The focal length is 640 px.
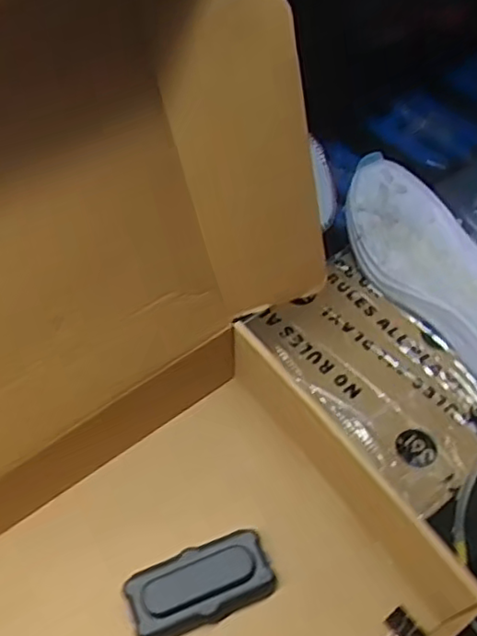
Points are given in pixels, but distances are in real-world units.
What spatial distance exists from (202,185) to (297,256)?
81mm

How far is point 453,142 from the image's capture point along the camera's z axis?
78.1 cm

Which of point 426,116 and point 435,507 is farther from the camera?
point 426,116

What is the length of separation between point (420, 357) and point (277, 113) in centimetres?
29.5

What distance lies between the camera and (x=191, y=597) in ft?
1.460

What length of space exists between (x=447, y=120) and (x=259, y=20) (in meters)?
0.536

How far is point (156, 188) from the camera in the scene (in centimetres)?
41.1

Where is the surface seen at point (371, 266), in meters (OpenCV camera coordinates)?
(0.127, -0.048, 0.618)

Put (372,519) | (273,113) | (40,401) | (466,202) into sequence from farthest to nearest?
(466,202) → (372,519) → (40,401) → (273,113)

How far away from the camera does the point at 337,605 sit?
1.529ft

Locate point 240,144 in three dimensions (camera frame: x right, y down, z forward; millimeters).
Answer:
(1, -106, 398)

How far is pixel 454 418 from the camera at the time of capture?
0.555 m

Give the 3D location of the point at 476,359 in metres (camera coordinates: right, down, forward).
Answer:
(0.206, 0.037, 0.558)

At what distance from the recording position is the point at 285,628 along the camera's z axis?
1.490 feet

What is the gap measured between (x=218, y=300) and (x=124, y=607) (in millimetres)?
236

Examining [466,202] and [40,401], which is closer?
[40,401]

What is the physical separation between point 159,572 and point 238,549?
0.060 m

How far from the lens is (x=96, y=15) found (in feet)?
1.083

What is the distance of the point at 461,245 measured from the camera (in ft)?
2.017

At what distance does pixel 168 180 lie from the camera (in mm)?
412

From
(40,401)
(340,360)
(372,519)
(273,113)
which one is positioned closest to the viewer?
(273,113)

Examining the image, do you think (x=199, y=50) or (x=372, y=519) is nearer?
(x=199, y=50)

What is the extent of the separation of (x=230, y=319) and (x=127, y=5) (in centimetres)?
23.1
